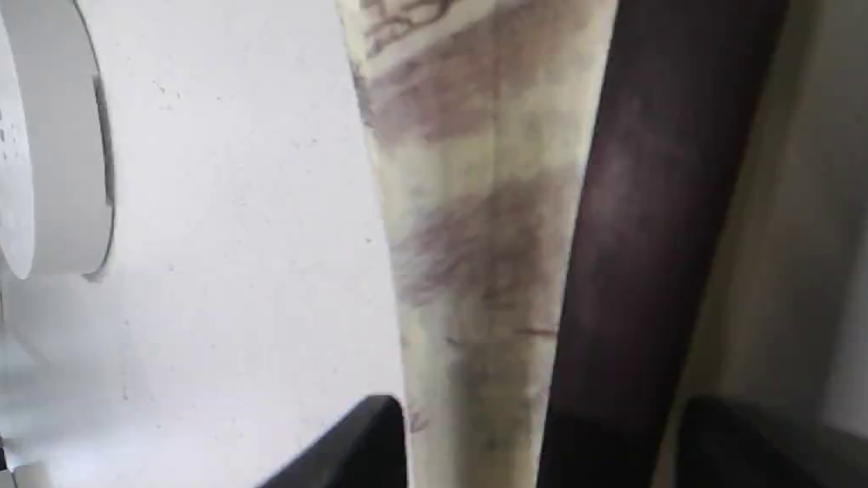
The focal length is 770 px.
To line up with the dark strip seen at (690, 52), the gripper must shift right.
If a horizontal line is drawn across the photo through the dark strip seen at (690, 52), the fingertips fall below it.
